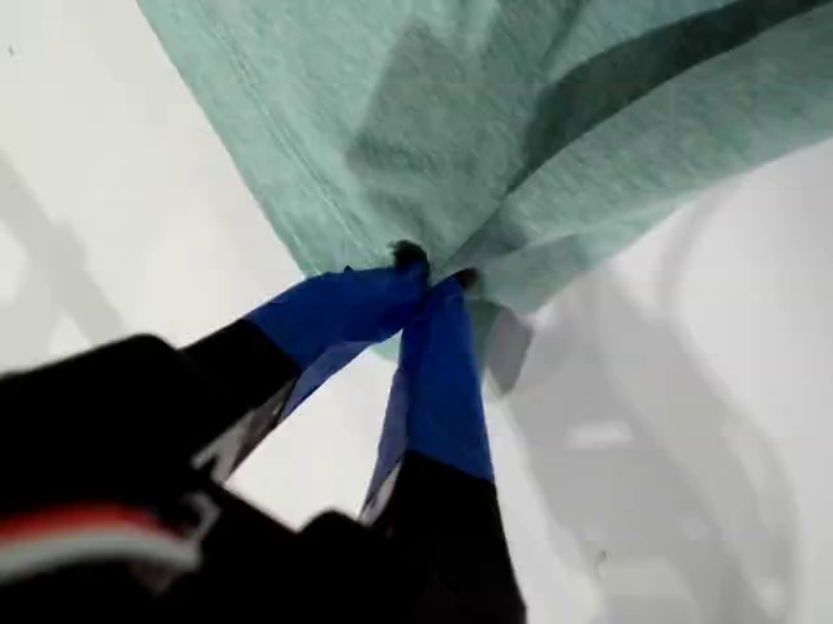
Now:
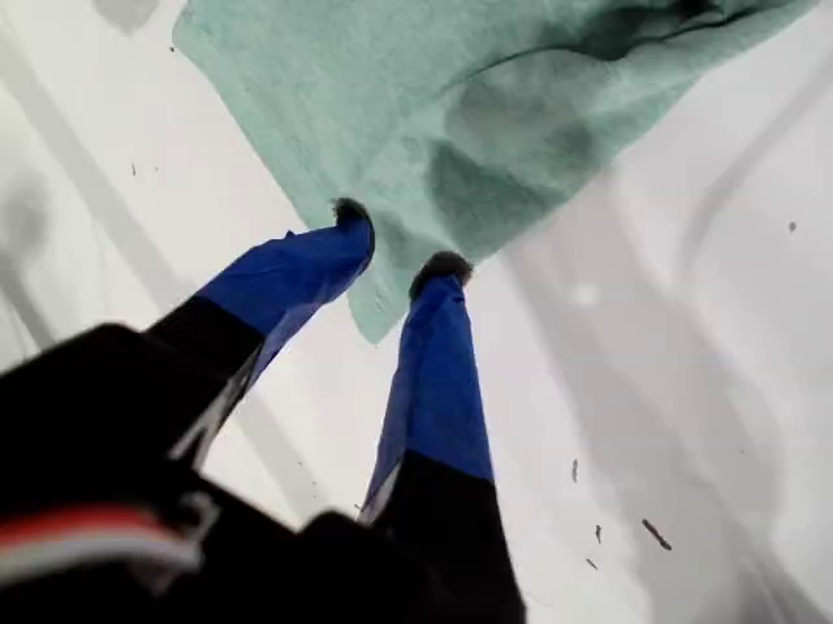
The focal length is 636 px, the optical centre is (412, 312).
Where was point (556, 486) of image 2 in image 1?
[542, 556]
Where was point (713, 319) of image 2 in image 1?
[800, 414]
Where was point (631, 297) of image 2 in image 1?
[685, 366]
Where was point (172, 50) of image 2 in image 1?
out of view
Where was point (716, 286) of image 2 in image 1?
[816, 375]
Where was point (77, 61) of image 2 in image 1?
out of view
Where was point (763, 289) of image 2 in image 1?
out of view
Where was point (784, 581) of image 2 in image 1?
out of view
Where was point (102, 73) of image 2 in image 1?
out of view
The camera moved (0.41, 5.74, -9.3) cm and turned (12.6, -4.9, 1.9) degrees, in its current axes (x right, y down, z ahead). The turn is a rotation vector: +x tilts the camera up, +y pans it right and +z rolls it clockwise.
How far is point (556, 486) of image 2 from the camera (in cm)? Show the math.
Same point in image 1: (542, 556)
Lens distortion: small
Corrected for the turn = (542, 556) rotated by (-12.6, 4.9, -1.9) degrees = (632, 737)
Shift in y = 737 - 486 = 251 px
Pixels from centre = 737 - 312 = 425 px
Depth = (focal length * move down - pixels from centre * move ahead) / shift = (636 * 5.74 - 425 * (-9.3)) / 251 = (3650.64 - (-3952.5)) / 251 = 7603.14 / 251 = 30.3 cm
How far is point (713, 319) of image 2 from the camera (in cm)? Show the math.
Same point in image 1: (800, 414)
Lens distortion: small
Corrected for the turn = (800, 414) rotated by (-12.6, 4.9, -1.9) degrees = (913, 561)
Shift in y = 561 - 319 = 242 px
Pixels from centre = 561 - 312 = 249 px
Depth = (focal length * move down - pixels from centre * move ahead) / shift = (636 * 5.74 - 249 * (-9.3)) / 242 = (3650.64 - (-2315.7)) / 242 = 5966.34 / 242 = 24.7 cm
